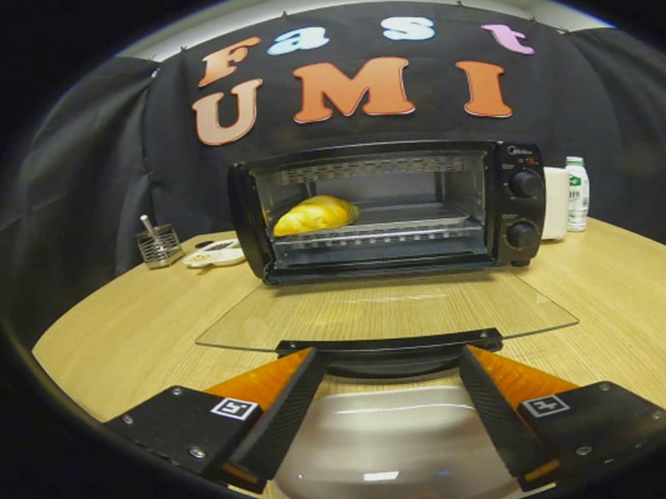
Give me the range from the camera to the surface at (x=606, y=276). A rough figure will do. Tell me briefly.
=> Relative to the camera, the surface at (x=606, y=276) sits at a depth of 226 mm.
please estimate depth for the surface at (x=162, y=270)
A rough figure will do. Tell me briefly.
=> The camera sees the surface at (x=162, y=270) at a depth of 543 mm.
How far away does the yellow food seen at (x=315, y=214) sit from the point where this was shot? A rough figure will do. Tell me briefly.
=> The distance between the lens and the yellow food seen at (x=315, y=214) is 311 mm.
From the camera's viewpoint, is the surface at (x=337, y=301) closer in than the surface at (x=473, y=115)?
=> yes
Taking 400 mm as the threshold, is the surface at (x=503, y=284) beyond it from the camera?
=> no
Say the depth of the surface at (x=230, y=340). A rough figure will do. Tell me briefly.
=> The distance from the camera to the surface at (x=230, y=340) is 257 mm.
Please report the distance between the lens and the surface at (x=259, y=309). A rough figure will do. Tell me briefly.
=> From where the picture was taken, the surface at (x=259, y=309) is about 317 mm away.
